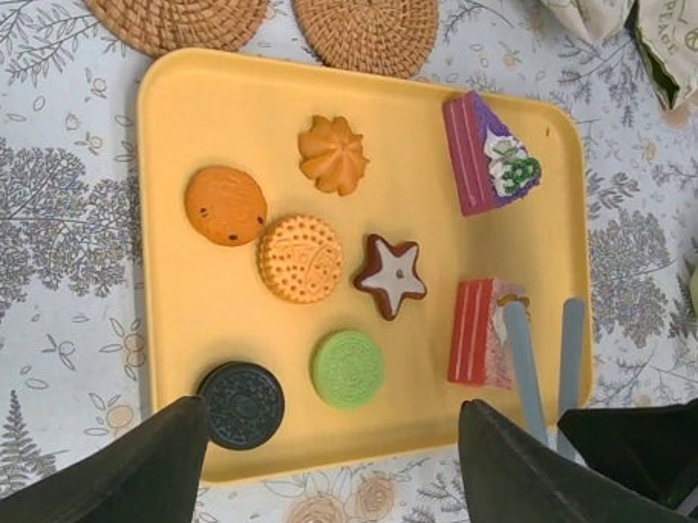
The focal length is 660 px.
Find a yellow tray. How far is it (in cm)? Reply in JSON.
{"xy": [228, 106], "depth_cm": 34.7}
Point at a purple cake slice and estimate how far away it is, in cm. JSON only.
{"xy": [495, 167], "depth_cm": 39.0}
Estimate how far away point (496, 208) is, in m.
0.40
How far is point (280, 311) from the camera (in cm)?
36.1
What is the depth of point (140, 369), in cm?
32.7
